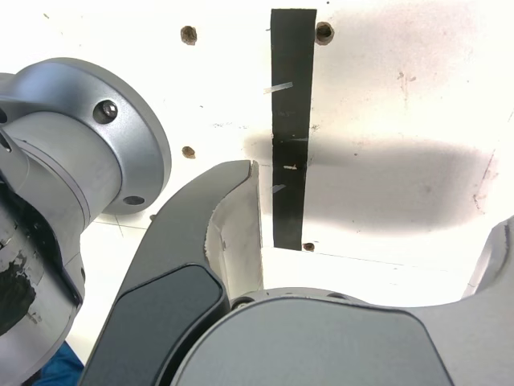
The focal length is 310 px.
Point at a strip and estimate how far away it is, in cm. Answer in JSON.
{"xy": [291, 129], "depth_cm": 17.1}
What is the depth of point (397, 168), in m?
0.171
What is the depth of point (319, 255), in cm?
22.4
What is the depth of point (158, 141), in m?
0.184
